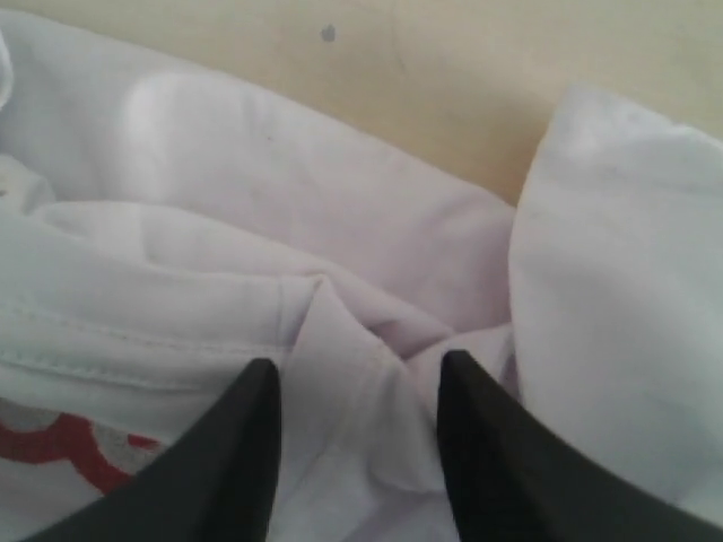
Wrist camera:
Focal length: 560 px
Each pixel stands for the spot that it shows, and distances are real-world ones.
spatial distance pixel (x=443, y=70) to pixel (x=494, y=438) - 0.115m.
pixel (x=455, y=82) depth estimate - 0.166m.
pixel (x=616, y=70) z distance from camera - 0.167m.
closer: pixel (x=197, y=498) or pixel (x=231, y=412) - Pixel (x=197, y=498).
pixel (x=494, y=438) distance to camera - 0.084m.
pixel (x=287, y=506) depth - 0.131m.
